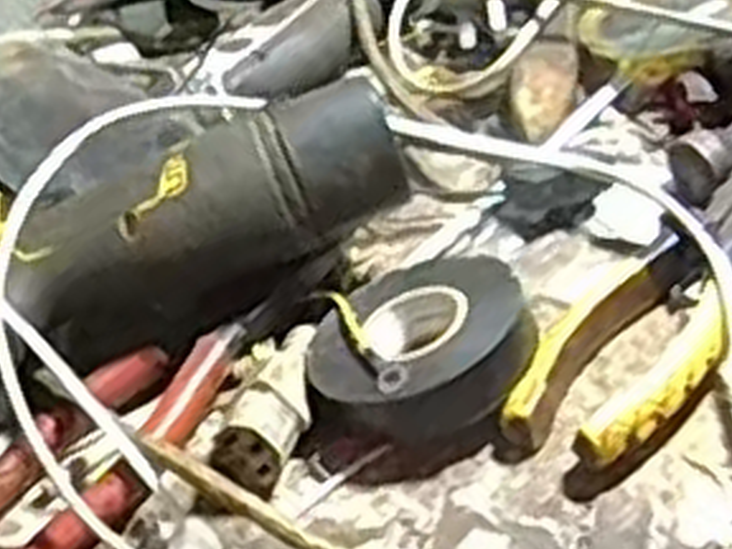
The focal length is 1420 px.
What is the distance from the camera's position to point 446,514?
1.391 ft

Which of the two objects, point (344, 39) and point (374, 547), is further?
point (344, 39)

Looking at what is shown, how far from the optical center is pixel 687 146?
0.510 m

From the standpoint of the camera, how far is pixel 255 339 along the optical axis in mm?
480

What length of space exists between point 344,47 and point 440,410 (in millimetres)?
215

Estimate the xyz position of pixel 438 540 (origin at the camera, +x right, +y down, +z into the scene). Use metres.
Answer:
(0.021, 0.078, 0.417)

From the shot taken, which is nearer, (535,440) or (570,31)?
(535,440)

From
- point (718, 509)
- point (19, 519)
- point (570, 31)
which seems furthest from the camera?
point (570, 31)

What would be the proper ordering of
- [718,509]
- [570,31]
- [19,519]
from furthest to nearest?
[570,31], [19,519], [718,509]

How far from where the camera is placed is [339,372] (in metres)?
0.445

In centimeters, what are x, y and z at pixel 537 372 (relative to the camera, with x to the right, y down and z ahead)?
(5.3, 3.0, 43.6)

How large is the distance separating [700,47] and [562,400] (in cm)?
17.3

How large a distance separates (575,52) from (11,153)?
232mm

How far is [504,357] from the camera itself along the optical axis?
44.4cm

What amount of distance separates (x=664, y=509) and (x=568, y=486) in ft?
0.097

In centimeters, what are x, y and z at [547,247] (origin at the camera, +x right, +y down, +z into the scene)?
(6.6, -1.0, 51.7)

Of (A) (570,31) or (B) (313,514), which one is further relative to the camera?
(A) (570,31)

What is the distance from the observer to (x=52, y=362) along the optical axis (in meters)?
0.447

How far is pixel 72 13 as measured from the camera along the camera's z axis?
0.672m

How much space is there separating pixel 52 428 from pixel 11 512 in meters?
0.030

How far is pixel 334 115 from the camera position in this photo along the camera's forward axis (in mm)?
465

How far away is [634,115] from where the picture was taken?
1.872 feet

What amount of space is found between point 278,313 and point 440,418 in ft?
0.238
